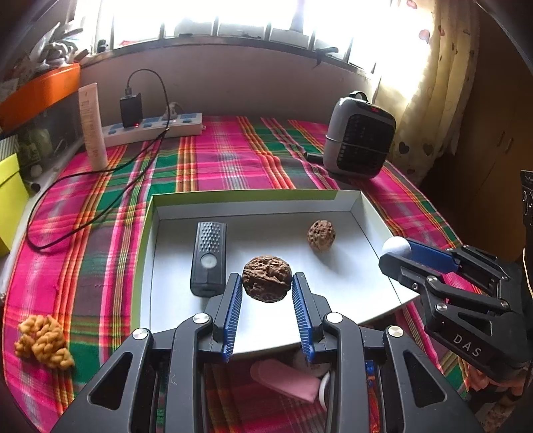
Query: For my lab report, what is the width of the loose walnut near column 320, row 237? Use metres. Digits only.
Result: 0.028
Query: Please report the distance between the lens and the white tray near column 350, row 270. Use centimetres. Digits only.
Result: 19.5
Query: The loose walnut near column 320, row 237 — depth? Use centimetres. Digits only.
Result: 18.9
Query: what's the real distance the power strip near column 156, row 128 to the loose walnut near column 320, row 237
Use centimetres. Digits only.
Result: 35.1
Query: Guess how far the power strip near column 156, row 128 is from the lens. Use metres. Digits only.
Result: 0.318
